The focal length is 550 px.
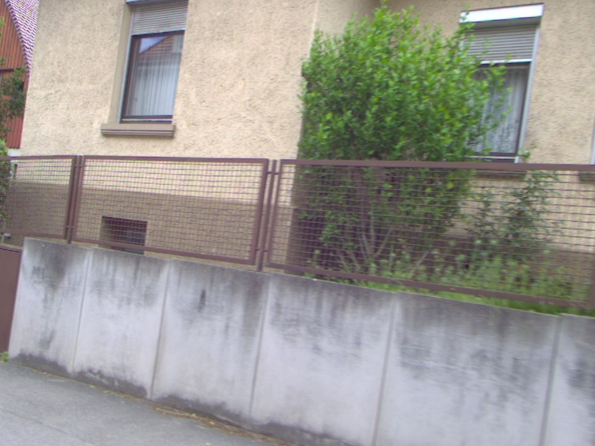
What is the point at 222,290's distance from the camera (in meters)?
4.40

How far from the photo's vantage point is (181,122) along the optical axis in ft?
21.3

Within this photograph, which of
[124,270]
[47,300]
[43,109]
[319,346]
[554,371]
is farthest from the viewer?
[43,109]

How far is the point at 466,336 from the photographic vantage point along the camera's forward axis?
3.55 m

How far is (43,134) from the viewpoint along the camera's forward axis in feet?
24.9

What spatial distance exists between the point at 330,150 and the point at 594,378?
9.48 ft

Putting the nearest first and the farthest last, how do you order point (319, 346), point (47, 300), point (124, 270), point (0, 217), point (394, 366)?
point (394, 366), point (319, 346), point (124, 270), point (47, 300), point (0, 217)

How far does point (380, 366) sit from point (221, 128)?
11.4 ft

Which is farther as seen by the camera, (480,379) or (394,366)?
(394,366)

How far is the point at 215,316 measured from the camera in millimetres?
4378

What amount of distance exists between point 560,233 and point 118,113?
539 centimetres

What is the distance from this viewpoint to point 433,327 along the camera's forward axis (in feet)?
12.0

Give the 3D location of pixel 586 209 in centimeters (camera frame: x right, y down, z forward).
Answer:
(292, -12, 584)

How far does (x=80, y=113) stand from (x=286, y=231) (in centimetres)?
361

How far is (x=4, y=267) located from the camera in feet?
18.7

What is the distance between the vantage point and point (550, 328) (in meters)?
3.36

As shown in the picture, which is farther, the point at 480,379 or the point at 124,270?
the point at 124,270

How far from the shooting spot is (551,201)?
19.2ft

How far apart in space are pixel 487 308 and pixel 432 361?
539 mm

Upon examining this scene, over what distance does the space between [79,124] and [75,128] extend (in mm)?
92

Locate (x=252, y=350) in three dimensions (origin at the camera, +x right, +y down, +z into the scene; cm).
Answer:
(-36, 96, 419)

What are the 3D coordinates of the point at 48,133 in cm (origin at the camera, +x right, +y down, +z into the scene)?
(-350, -121, 759)

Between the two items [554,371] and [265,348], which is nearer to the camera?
[554,371]
